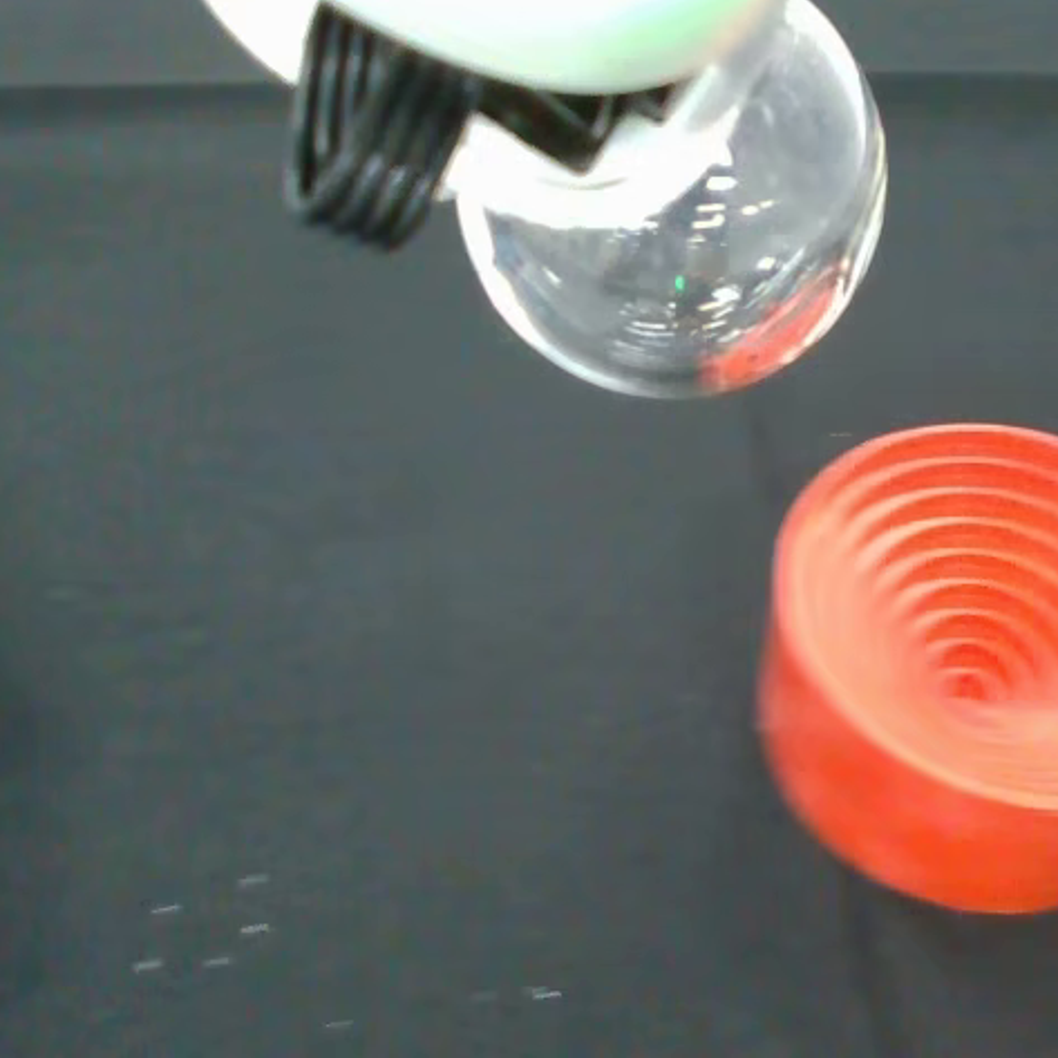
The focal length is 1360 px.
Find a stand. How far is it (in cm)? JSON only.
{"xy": [1009, 658], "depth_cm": 31.4}
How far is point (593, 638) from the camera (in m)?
0.328
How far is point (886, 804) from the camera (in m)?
0.276
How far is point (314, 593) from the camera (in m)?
0.330
